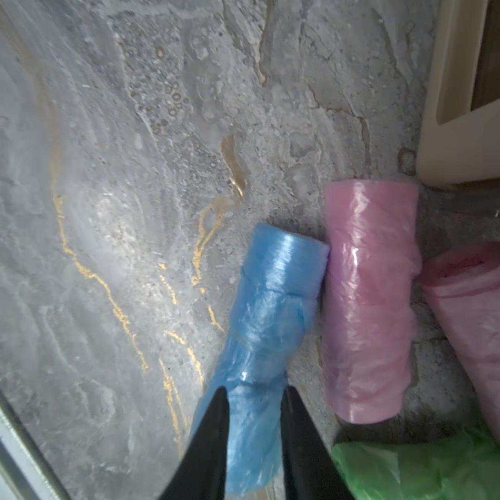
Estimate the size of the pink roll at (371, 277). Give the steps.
Actual size ≈ 10.3 cm
Edge pixels: (369, 422), (374, 181)
Size in the image = sqrt((374 - 369)^2 + (422 - 181)^2) = 241 px
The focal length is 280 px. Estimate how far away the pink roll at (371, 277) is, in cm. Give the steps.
Depth = focal length * actual size / size in the image = 280 * 10.3 / 241 = 12.0 cm
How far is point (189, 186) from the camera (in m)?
0.14
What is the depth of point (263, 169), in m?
0.14
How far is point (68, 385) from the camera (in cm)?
15.1
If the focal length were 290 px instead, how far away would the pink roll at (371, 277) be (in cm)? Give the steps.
Depth = focal length * actual size / size in the image = 290 * 10.3 / 241 = 12.4 cm
